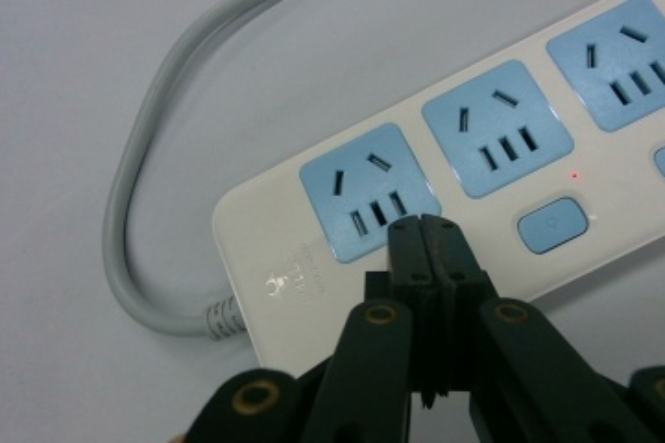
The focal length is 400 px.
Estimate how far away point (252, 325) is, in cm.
11.7
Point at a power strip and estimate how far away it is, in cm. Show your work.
Pixel: (601, 133)
Edge pixels: (450, 79), (552, 288)
Size in the image = √((552 − 450)² + (288 − 79)²) = 233 px
Actual size ≈ 6.9 cm
Distance = focal length × actual size / size in the image = 400 × 6.9 / 233 = 11.8 cm
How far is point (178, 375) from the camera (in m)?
0.15
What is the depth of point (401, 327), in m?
0.07
